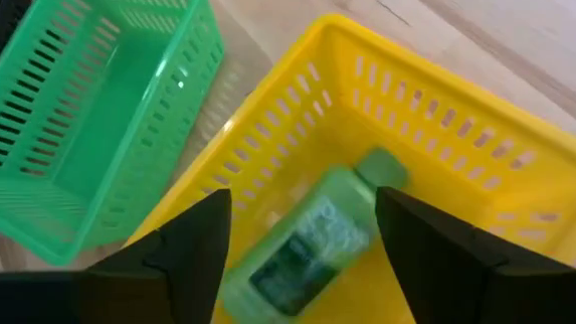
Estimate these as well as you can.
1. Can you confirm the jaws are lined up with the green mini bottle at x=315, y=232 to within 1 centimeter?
no
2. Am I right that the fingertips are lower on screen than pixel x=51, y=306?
No.
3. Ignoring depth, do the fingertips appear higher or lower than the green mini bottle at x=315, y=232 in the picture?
The fingertips are higher in the picture.
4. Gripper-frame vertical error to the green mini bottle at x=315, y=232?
Move the gripper 2.1 centimeters down.
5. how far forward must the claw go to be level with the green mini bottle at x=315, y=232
1.0 centimeters ahead.
